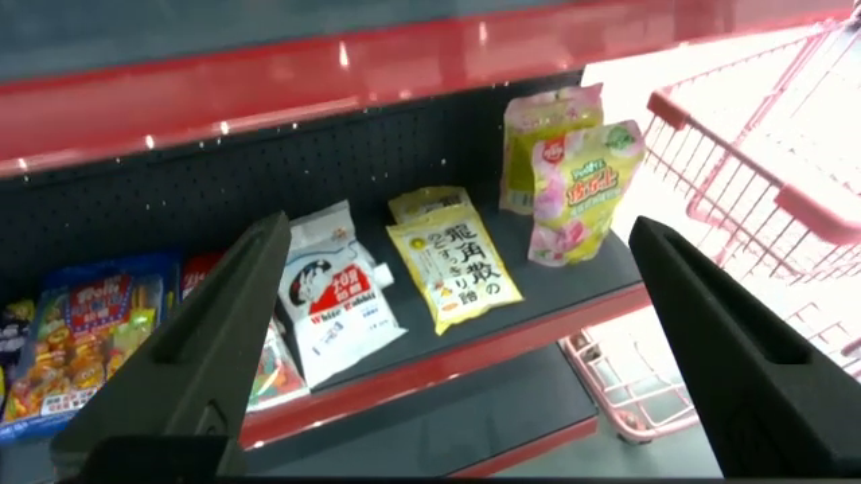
the yellow packet at (444, 244) real width (m):
0.13
